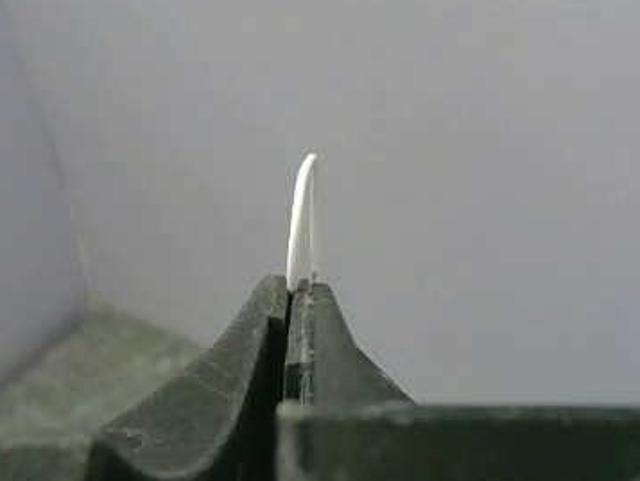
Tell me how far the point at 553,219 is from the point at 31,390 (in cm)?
59.6

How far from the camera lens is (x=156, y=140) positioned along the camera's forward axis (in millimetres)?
746

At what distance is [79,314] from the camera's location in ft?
3.15

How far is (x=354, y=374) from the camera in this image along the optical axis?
96 millimetres

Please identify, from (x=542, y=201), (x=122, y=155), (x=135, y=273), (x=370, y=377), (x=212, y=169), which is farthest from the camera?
(x=135, y=273)

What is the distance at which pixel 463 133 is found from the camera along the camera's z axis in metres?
0.55

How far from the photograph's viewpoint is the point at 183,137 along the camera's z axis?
721 millimetres

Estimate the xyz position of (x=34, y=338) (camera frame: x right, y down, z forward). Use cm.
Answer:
(-33.1, 11.3, 91.1)

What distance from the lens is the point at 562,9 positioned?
462 mm

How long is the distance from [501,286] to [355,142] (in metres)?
0.16

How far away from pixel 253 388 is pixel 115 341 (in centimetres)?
85.0

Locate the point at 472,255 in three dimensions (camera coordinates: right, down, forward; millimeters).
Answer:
(119, 11, 609)

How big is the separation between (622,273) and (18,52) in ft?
2.00

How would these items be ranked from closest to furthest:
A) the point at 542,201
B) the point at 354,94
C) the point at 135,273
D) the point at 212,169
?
the point at 542,201, the point at 354,94, the point at 212,169, the point at 135,273

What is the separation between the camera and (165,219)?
2.645 ft

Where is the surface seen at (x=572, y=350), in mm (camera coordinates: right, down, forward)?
(196, 85, 606)

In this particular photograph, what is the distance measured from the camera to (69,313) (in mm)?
951

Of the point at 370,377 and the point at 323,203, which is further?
the point at 323,203

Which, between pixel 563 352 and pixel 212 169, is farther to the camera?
pixel 212 169

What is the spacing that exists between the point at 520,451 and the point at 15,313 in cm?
91.4

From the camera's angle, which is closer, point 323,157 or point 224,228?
point 323,157

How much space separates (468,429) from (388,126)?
1.838 feet

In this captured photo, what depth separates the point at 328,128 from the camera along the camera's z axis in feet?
2.03
